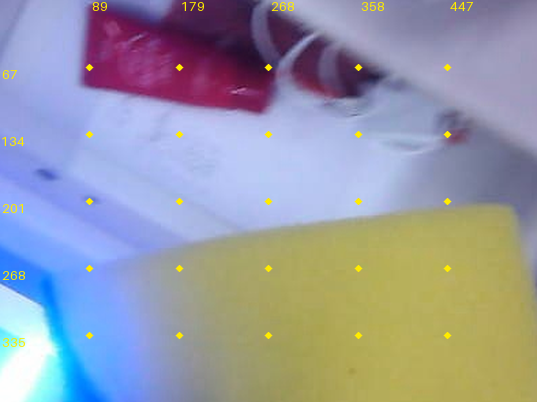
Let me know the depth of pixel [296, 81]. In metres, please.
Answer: around 0.375 m
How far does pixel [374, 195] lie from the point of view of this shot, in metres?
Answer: around 0.415 m
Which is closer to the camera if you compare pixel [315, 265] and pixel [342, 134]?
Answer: pixel [315, 265]
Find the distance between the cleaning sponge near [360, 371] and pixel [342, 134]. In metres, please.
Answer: around 0.303 m
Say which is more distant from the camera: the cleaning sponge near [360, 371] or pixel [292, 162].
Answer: pixel [292, 162]
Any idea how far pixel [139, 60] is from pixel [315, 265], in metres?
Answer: around 0.291 m
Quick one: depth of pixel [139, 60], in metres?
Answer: around 0.379 m
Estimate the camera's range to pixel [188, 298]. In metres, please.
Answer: around 0.109 m
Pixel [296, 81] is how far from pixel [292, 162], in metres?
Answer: around 0.059 m
